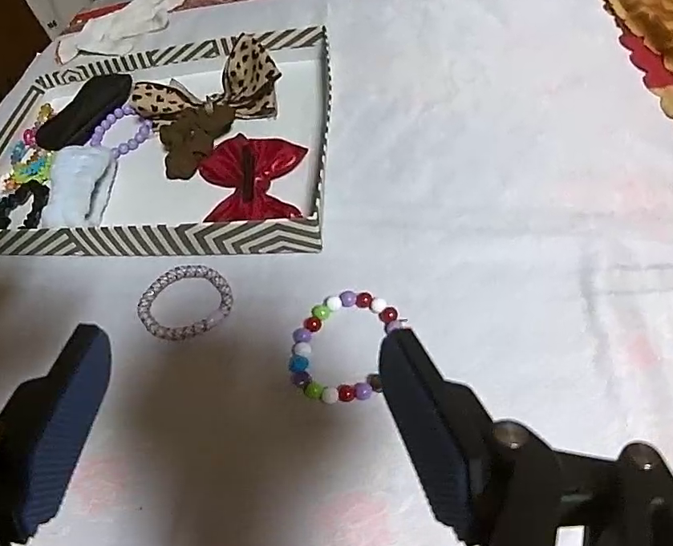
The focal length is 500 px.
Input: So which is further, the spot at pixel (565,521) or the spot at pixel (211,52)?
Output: The spot at pixel (211,52).
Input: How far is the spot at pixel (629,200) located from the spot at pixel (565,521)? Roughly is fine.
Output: 31cm.
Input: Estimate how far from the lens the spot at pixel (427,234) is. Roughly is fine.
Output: 32cm.
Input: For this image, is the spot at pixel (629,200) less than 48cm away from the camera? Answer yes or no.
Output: Yes.
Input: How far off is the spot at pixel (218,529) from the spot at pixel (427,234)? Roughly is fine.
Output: 22cm.
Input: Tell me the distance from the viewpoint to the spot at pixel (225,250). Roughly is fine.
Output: 32cm.
